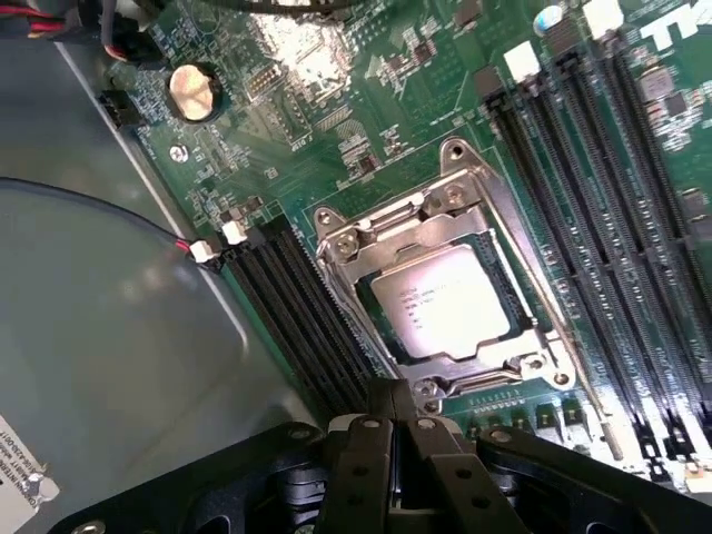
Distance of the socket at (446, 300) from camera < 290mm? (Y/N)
Y
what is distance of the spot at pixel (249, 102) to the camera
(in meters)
0.167m
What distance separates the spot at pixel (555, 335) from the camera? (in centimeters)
16.0cm
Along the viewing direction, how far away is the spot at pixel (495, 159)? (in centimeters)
14.5cm
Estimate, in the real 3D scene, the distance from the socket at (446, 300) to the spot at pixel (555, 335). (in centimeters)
4.2cm
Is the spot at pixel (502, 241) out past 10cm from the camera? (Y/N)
Y
